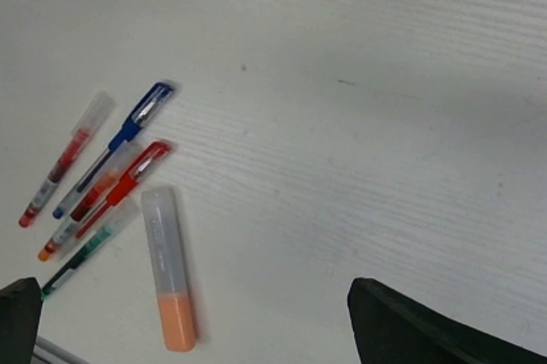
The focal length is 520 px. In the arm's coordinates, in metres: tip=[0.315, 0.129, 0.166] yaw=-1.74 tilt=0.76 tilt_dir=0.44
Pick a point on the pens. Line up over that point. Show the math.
Pens: pixel (101, 177)
Going straight down, the gripper lands at: (342, 186)
Gap right in the image ≈ -0.173 m
Gap up in the image ≈ -0.007 m
Image right, in the arm's axes = (cos(yaw), sin(yaw)) = (cos(-1.74), sin(-1.74)) = (-0.168, -0.986)
Image up, in the arm's axes = (-sin(yaw), cos(yaw)) = (0.986, -0.168)
Move = gap right × image right + gap up × image up = -0.173 × (-0.168, -0.986) + (-0.007) × (0.986, -0.168) = (0.022, 0.172) m
New position = tip + move = (0.315, 0.129) + (0.022, 0.172) = (0.337, 0.301) m
Length of the move = √(0.022² + 0.172²) = 0.173 m
Lined up before moving (within 0.02 m)? 0.173 ≥ 0.02, so no
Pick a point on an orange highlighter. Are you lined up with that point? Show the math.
Orange highlighter: pixel (168, 268)
Going straight down, the gripper lands at: (342, 186)
Gap right in the image ≈ -0.114 m
Gap up in the image ≈ -0.066 m
Image right, in the arm's axes = (cos(yaw), sin(yaw)) = (cos(-1.74), sin(-1.74)) = (-0.168, -0.986)
Image up, in the arm's axes = (-sin(yaw), cos(yaw)) = (0.986, -0.168)
Move = gap right × image right + gap up × image up = -0.114 × (-0.168, -0.986) + (-0.066) × (0.986, -0.168) = (-0.046, 0.123) m
New position = tip + move = (0.315, 0.129) + (-0.046, 0.123) = (0.269, 0.252) m
Length of the move = √((-0.046)² + 0.123²) = 0.131 m
Lined up (within 0.02 m)? 0.131 ≥ 0.02, so no
